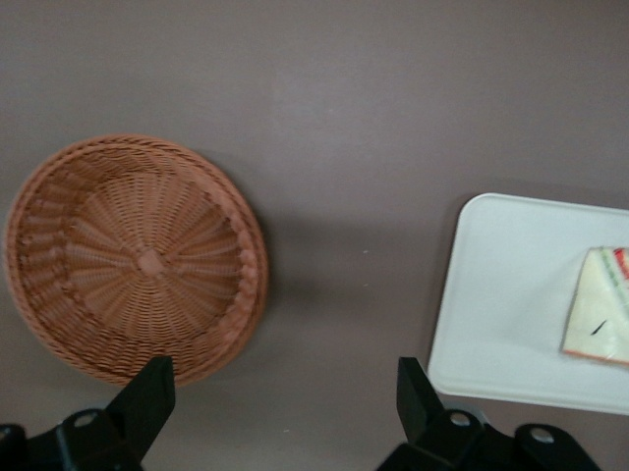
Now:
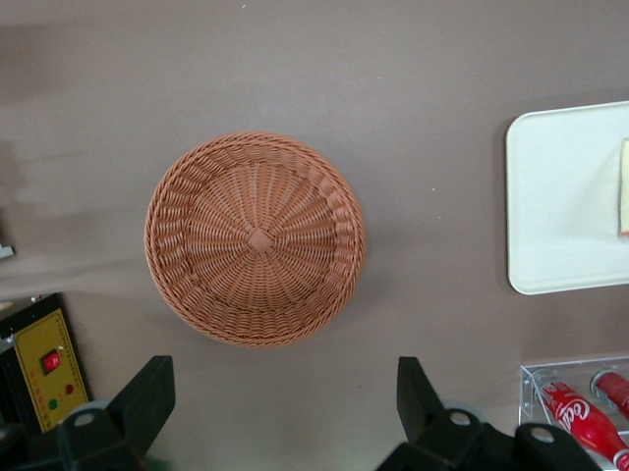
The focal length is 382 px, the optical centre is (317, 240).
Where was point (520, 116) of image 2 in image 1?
[481, 194]
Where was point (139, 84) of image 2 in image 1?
[44, 46]
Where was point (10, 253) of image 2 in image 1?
out of view
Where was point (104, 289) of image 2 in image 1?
out of view
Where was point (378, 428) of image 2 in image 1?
out of view
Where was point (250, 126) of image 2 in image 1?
[168, 128]
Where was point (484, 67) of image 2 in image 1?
[453, 128]
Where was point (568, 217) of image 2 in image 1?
[509, 319]
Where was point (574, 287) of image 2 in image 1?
[498, 395]
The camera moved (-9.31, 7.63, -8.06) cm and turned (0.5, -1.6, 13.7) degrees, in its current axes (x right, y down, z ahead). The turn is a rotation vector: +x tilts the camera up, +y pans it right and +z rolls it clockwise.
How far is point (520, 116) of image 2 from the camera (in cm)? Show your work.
Match in image 1: (481, 194)
Lens distortion: small
Without the rotation = (481, 194) rotated by (-0.5, 1.6, -13.7) degrees = (478, 158)
Disparity in x = 478 − 520 = -42 px
Pixels from centre = 478 − 317 = 161 px
Depth = (focal length × move right − pixels from centre × move ahead) ÷ disparity = (382 × (-9.31) − 161 × (-8.06)) ÷ (-42) = (-3556.42 − (-1297.66)) ÷ (-42) = -2258.76 ÷ (-42) = 53.8 cm
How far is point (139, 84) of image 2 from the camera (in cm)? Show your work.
Match in image 1: (44, 46)
Lens distortion: small
Without the rotation = (44, 46) rotated by (-0.5, 1.6, -13.7) degrees = (24, 121)
Disparity in x = 24 − 139 = -115 px
Pixels from centre = 24 − 317 = -293 px
Depth = (focal length × move right − pixels from centre × move ahead) ÷ disparity = (382 × (-9.31) − (-293) × (-8.06)) ÷ (-115) = (-3556.42 − 2361.58) ÷ (-115) = -5918 ÷ (-115) = 51.5 cm
